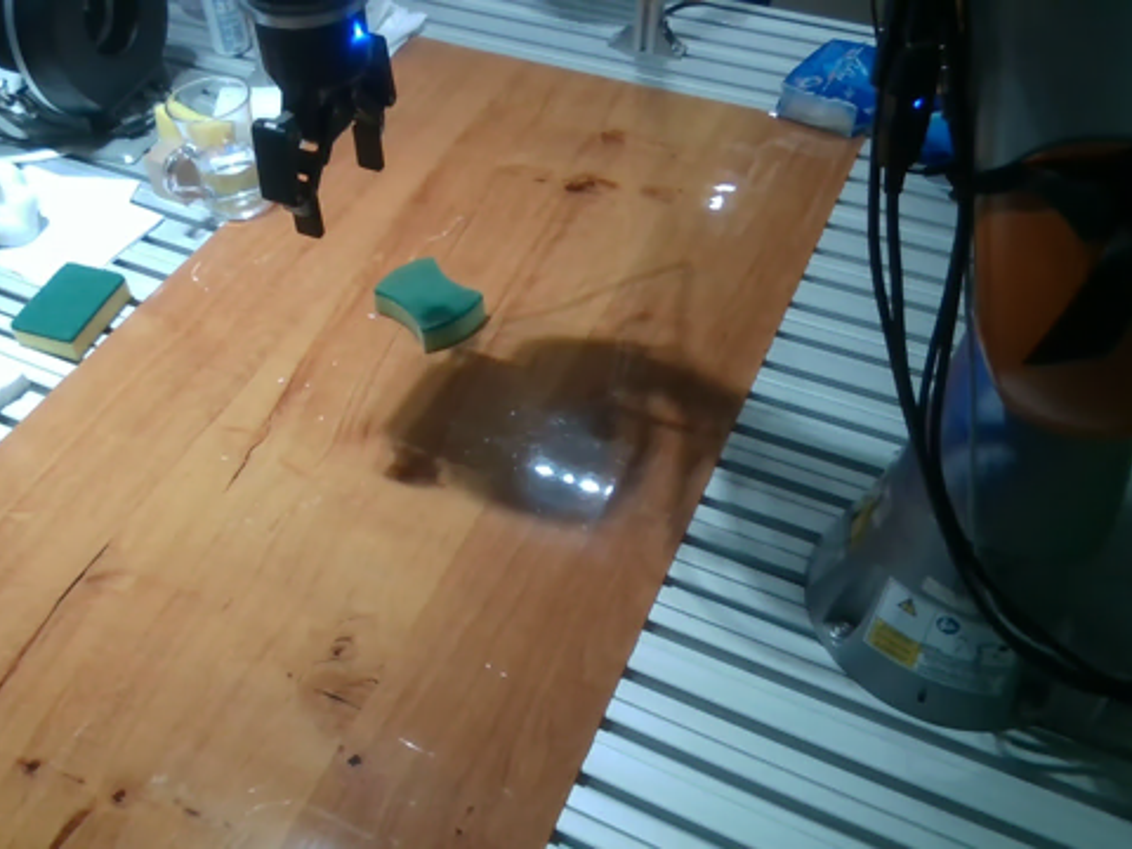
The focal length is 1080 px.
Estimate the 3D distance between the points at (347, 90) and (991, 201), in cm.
45.0
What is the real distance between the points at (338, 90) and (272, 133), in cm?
7.0
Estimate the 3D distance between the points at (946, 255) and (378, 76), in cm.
45.0
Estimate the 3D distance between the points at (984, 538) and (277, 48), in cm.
54.4
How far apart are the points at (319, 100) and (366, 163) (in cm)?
11.6
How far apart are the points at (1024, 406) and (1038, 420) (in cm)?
0.9
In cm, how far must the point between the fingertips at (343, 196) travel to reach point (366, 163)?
4.2
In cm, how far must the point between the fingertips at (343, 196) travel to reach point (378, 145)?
4.9
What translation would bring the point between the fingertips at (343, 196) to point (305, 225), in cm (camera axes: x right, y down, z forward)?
-2.2, 3.0, -4.5
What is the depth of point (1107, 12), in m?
0.439
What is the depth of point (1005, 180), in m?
0.487
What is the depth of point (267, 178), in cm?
75.5
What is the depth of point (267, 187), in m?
0.758
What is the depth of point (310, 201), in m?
0.783
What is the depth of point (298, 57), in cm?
71.1
